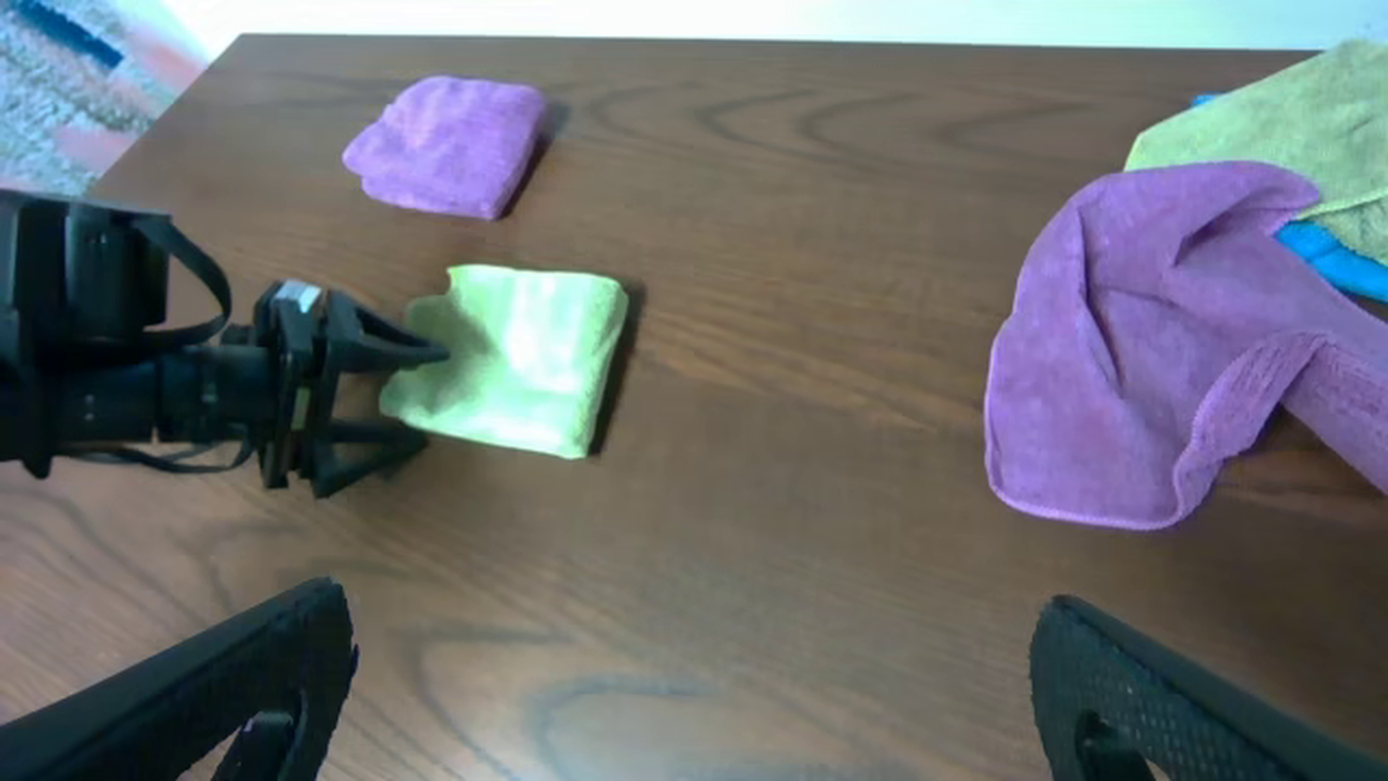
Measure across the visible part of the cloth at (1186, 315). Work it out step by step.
Real span ≈ 18.6 cm
Edges: (1186, 165), (1186, 515)
Apparent span = 515 - 165 = 350 px
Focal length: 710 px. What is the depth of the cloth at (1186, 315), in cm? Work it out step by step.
Distance from the camera = focal length * real span / apparent span = 710 * 18.6 / 350 = 37.7 cm
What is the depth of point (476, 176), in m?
0.587
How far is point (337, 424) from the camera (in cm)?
46.1
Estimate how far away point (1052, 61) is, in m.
0.532
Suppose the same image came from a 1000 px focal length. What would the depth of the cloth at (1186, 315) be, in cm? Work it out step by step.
Distance from the camera = focal length * real span / apparent span = 1000 * 18.6 / 350 = 53.1 cm
